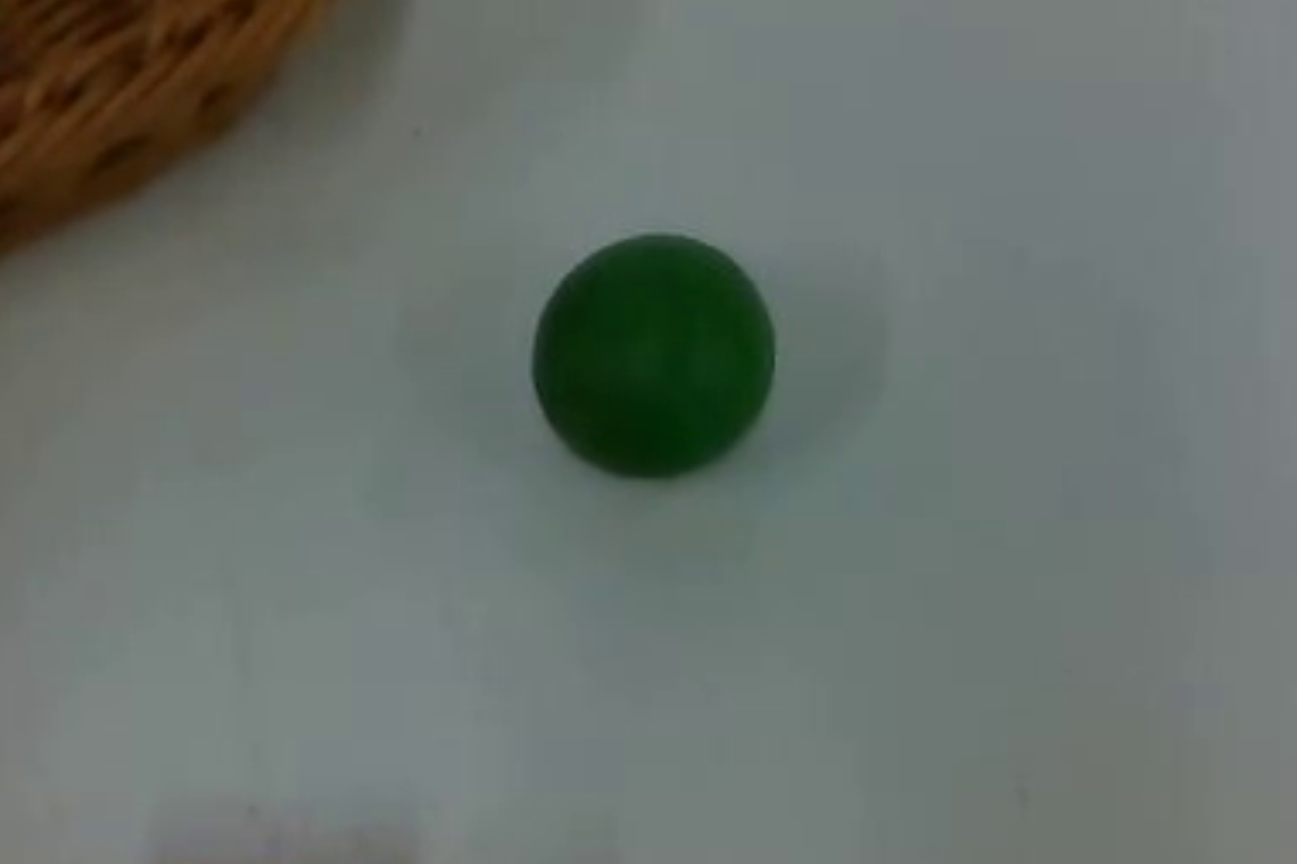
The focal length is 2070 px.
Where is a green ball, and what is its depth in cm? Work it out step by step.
Pixel: (660, 339)
Edges: (534, 356), (773, 356)
Size in pixels = 773 - 534 = 239 px
Real size ≈ 4.2 cm
Depth = focal length · real size / size in pixels = 2070 · 4.2 / 239 = 36.4 cm
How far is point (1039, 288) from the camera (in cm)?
39.8
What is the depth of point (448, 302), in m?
0.407
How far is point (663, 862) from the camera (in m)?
0.372
